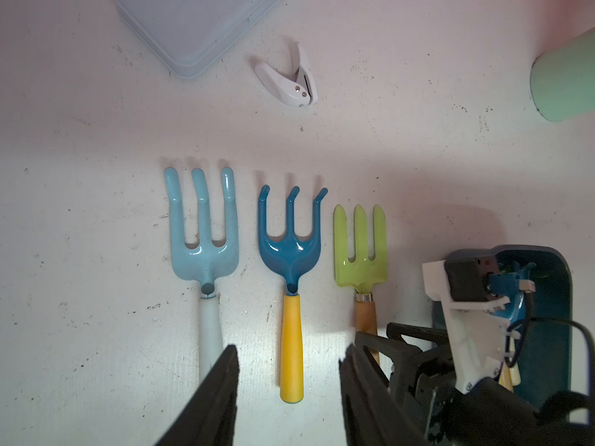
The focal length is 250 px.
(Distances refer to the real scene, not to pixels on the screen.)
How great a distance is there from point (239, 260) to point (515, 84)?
0.480m

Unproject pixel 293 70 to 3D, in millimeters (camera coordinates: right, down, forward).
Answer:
(-5, -158, 274)

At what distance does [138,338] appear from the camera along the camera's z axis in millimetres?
233

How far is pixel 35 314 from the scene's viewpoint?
20.8 centimetres

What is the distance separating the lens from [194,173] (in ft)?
0.754

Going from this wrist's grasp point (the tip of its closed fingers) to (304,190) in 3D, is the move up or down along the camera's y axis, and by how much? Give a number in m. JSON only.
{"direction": "up", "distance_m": 0.084}

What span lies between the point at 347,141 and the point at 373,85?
0.078 m

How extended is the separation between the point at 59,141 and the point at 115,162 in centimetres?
4.6

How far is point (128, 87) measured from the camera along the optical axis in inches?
9.04

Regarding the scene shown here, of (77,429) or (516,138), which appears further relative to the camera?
(516,138)

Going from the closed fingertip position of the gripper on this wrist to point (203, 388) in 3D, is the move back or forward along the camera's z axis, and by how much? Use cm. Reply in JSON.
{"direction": "back", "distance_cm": 2.5}

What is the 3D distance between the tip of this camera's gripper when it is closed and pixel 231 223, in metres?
0.177

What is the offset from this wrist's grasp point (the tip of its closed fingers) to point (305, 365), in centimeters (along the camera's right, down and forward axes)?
(1.2, 10.3, 19.1)

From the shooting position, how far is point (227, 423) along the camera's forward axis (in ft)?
0.258

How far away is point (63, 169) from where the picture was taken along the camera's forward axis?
21.4cm

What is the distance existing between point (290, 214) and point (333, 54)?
187 mm

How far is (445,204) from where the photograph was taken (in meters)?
0.348

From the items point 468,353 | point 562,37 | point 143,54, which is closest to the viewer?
point 468,353

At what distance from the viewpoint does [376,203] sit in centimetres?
31.4

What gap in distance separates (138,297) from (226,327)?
0.089 metres

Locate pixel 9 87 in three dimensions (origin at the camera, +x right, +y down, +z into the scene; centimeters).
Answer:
(-24.6, -10.8, 20.2)

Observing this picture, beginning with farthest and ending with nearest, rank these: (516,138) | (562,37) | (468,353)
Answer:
(562,37), (516,138), (468,353)

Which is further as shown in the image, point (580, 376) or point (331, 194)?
point (580, 376)

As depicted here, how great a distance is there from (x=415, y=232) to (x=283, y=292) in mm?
189

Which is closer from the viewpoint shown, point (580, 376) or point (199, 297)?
point (199, 297)

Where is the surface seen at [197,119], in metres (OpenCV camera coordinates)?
(-0.102, -0.098, 0.249)

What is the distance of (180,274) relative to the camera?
23.6 centimetres
